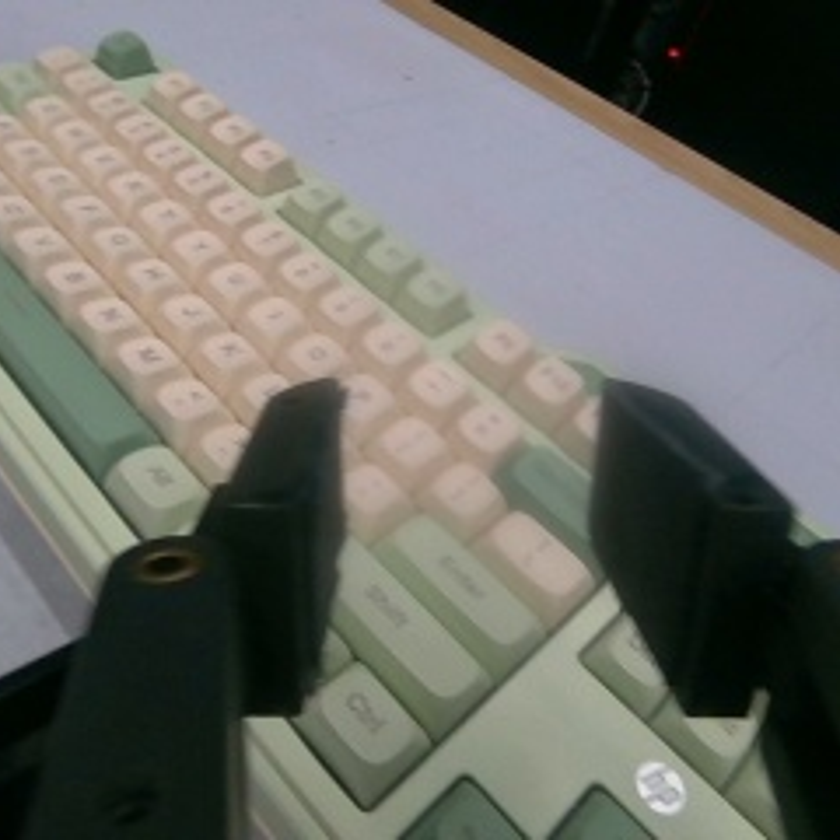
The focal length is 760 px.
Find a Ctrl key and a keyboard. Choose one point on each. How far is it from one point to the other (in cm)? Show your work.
Ctrl key: pixel (362, 729), depth ≈ 14.4 cm
Keyboard: pixel (124, 271), depth ≈ 22.0 cm
Offset across the image ≈ 12.6 cm
Depth offset = 22.0 − 14.4 = 7.6 cm
Total distance = √(offset across the image² + depth offset²) = √(12.6² + 7.6²) = 14.7 cm
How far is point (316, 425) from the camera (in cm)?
8.9
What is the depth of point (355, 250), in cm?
24.3
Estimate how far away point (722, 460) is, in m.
0.080
